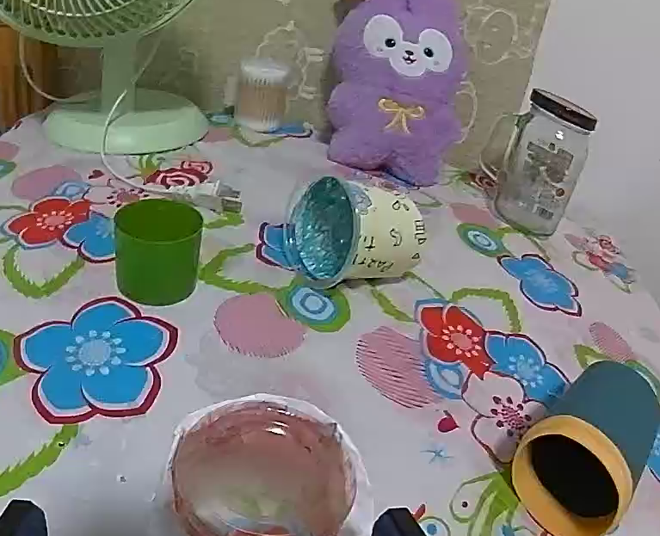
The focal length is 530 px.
Q: Estimate how far from the lens the point at column 188, row 107 is.
1. 553 millimetres
2. 258 millimetres
3. 378 millimetres
A: 1
Q: Find the real distance, not the image one, between the point at column 501, row 123 and the point at column 480, row 234.
1. 95 millimetres
2. 208 millimetres
A: 2
Q: Compute the depth of the point at column 136, row 25 in camera coordinates.
1. 403 millimetres
2. 261 millimetres
3. 169 millimetres
A: 1
Q: Find the distance between the point at column 480, row 234 and the camera.
1. 111 millimetres
2. 499 millimetres
3. 235 millimetres
A: 2
Q: is the point at column 238, row 403 nearer to camera compared to the point at column 501, row 123
1. Yes
2. No
A: 1
Q: Do you think the point at column 94, row 270 or the point at column 377, row 89 is closer to the camera?
1. the point at column 94, row 270
2. the point at column 377, row 89
A: 1
Q: Calculate the distance from the point at column 377, row 89 to the point at column 238, row 403.
1. 889 millimetres
2. 426 millimetres
A: 2
